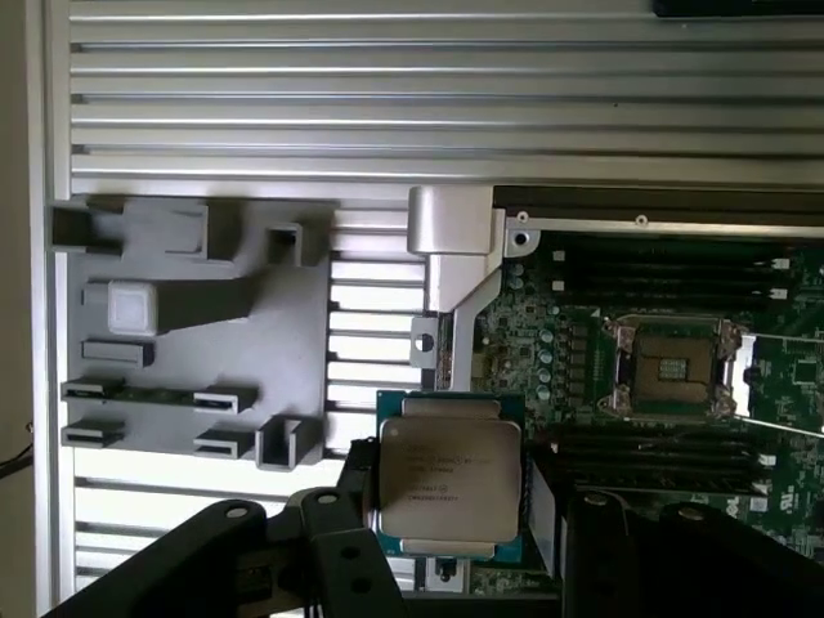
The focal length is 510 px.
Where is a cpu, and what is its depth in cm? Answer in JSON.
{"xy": [449, 470], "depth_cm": 13.6}
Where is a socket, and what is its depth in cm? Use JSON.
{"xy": [672, 367], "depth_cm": 35.8}
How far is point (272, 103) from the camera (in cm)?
38.7
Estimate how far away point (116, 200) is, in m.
0.40
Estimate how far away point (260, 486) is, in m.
0.41
